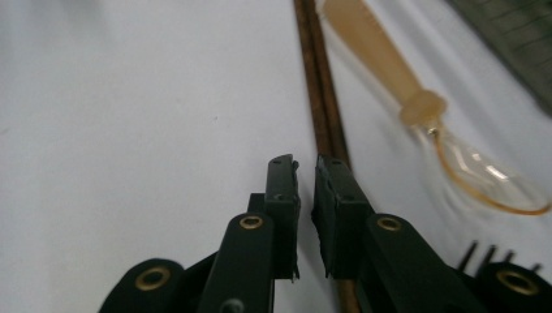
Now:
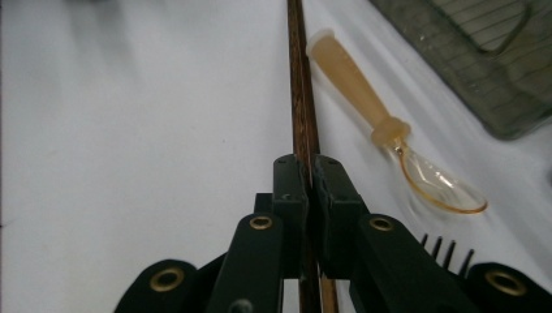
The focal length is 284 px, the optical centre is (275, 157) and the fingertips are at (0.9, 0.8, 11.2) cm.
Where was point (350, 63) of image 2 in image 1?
[373, 21]
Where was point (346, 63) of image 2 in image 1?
[368, 21]
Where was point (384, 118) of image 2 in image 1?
[416, 92]
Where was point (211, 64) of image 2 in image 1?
[201, 22]
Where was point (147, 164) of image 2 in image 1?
[122, 147]
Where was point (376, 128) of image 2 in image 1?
[406, 105]
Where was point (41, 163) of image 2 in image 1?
out of view
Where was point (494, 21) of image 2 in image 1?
out of view
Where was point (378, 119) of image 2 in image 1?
[407, 93]
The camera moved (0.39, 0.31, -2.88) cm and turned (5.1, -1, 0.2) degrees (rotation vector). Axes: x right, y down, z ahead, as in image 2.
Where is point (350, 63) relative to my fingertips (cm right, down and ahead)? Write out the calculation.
Match in image 1: (373, 21)
Lens distortion: small
Without the rotation = (373, 21) rotated by (-5.1, 1, -0.2) degrees = (374, 50)
Disparity in x = 374 - 350 = 24 px
Pixels from centre = 374 - 275 = 99 px
Depth = (focal length · move right - pixels from centre · move ahead) / disparity = (284 · 0.39 - 99 · (-2.88)) / 24 = (110.76 - (-285.12)) / 24 = 395.88 / 24 = 16.5 cm
Right of the camera = (x - centre x) · depth / focal length = (350 - 275) · 16.5 / 284 = 4.4 cm
Down from the camera = (y - centre y) · depth / focal length = (63 - 157) · 16.5 / 284 = -5.5 cm
Offset = (right, down, depth) - fingertips = (4.4, -5.5, 16.5) - (0.9, 0.8, 11.2) = (3.5, -6.3, 5.3) cm
If I closed now, would that point be between the fingertips? no
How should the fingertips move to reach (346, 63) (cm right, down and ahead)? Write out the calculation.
Match in image 1: (368, 21)
Lens distortion: small
Without the rotation = (368, 21) rotated by (-5.1, 1, -0.2) degrees = (370, 50)
Disparity in x = 370 - 346 = 24 px
Pixels from centre = 370 - 275 = 95 px
Depth = (focal length · move right - pixels from centre · move ahead) / disparity = (284 · 0.39 - 95 · (-2.88)) / 24 = (110.76 - (-273.6)) / 24 = 384.36 / 24 = 16.0 cm
Right of the camera = (x - centre x) · depth / focal length = (346 - 275) · 16.0 / 284 = 4.0 cm
Down from the camera = (y - centre y) · depth / focal length = (63 - 157) · 16.0 / 284 = -5.3 cm
Offset = (right, down, depth) - fingertips = (4.0, -5.3, 16.0) - (0.9, 0.8, 11.2) = (3.1, -6.1, 4.8) cm
If I closed now, would that point be between the fingertips? no
